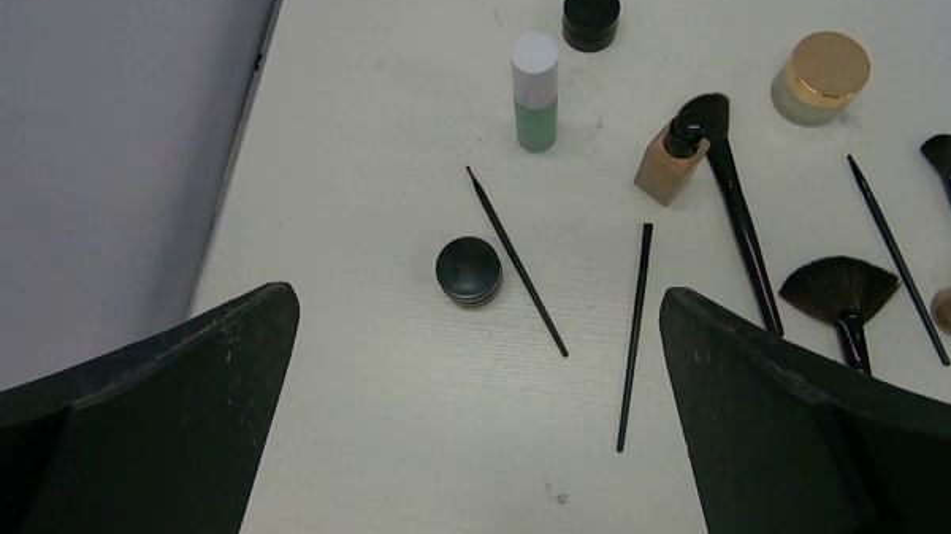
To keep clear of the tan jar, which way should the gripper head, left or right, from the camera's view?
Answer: Left.
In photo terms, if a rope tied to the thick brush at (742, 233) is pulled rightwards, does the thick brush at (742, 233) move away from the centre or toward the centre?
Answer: Away from the centre.
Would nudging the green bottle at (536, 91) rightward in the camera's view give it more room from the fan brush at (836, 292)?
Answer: No.
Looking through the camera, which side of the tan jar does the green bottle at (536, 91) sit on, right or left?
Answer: Left.
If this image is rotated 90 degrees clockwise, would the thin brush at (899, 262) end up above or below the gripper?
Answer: Below.
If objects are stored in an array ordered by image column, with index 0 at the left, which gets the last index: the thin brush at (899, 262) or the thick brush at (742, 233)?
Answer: The thin brush.
